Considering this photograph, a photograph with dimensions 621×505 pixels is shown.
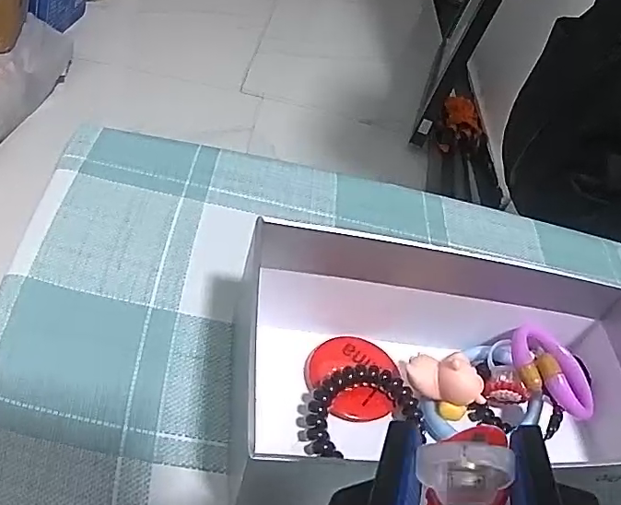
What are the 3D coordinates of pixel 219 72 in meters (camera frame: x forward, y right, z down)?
(1.204, -0.214, -0.392)

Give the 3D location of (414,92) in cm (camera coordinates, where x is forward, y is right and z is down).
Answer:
(136.6, 24.4, -40.1)

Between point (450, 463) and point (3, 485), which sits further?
point (3, 485)

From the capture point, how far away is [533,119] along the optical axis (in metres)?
0.612

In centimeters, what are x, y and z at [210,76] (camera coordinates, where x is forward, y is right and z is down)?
(118.0, -22.9, -37.7)

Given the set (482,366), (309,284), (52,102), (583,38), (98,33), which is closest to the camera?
(309,284)

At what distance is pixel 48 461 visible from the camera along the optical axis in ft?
0.598

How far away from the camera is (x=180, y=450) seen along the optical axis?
20.2 centimetres

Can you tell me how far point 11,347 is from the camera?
0.208 metres

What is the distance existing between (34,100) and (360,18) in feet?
3.422

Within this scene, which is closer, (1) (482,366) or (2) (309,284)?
(2) (309,284)

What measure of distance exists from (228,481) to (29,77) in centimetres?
93.4

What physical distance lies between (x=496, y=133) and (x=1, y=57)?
3.249 feet

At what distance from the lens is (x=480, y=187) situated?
105.4 centimetres

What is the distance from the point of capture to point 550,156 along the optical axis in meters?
0.565

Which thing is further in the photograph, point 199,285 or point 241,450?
point 199,285

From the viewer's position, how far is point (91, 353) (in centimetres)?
21.9

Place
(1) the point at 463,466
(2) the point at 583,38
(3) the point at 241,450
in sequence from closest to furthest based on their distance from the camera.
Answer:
(1) the point at 463,466 < (3) the point at 241,450 < (2) the point at 583,38

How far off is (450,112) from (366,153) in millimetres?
212

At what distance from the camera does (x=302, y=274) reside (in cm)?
23.0

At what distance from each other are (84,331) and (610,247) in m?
0.350

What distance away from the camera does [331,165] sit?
106.7 cm

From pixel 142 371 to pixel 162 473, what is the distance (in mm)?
44
